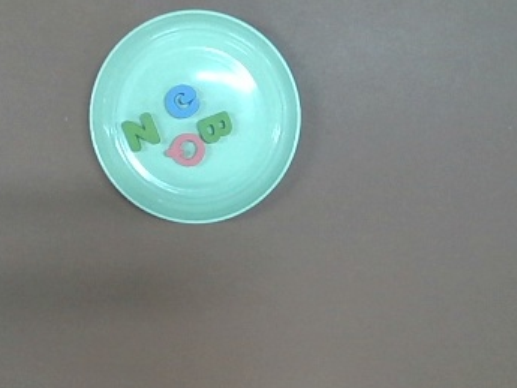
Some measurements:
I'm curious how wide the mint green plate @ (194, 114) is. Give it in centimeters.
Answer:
About 19.7 cm.
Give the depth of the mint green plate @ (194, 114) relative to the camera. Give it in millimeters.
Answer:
I'd estimate 561 mm.
